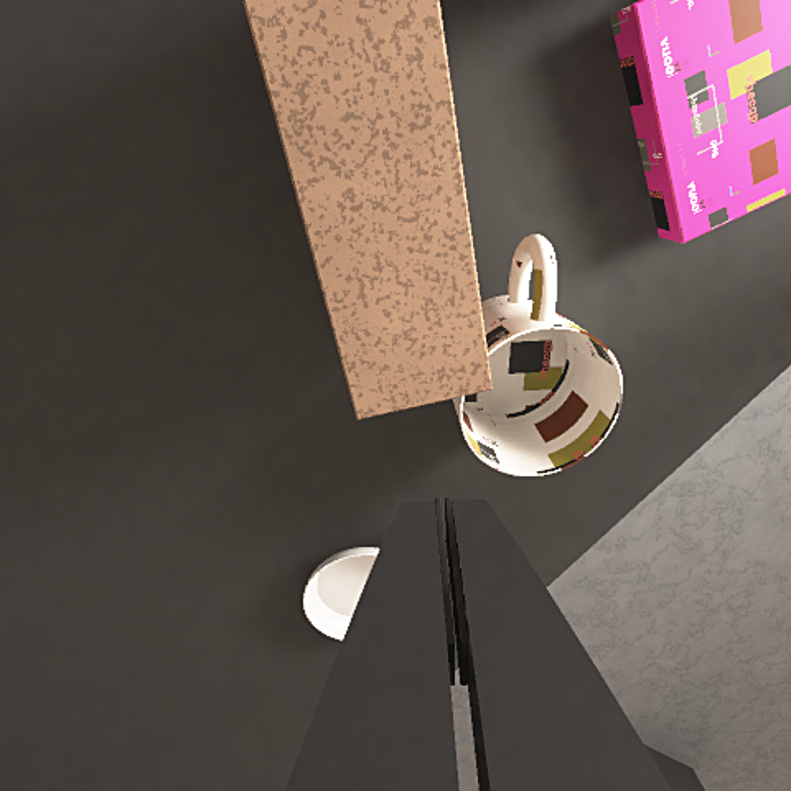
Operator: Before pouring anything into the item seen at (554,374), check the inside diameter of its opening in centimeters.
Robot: 7
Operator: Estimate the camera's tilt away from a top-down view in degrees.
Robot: 26
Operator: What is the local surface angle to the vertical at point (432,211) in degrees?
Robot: 90
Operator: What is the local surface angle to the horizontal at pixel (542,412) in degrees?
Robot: 87
